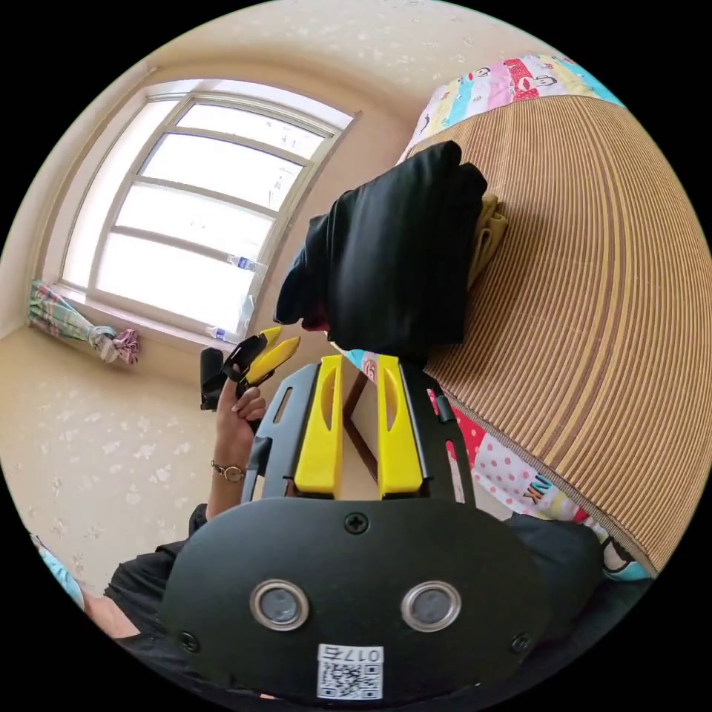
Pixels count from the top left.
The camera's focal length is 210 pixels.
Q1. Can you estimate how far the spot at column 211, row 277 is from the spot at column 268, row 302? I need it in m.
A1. about 0.426 meters

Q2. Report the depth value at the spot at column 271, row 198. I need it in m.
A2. about 0.988 meters

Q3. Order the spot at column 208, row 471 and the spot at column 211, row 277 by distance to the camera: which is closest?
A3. the spot at column 208, row 471

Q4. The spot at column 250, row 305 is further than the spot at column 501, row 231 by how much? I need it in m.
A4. about 0.890 meters

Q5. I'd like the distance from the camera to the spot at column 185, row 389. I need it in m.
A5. about 1.015 meters

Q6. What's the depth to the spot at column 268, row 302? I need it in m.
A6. about 1.092 meters

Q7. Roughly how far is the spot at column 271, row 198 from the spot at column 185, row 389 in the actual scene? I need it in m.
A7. about 1.299 meters

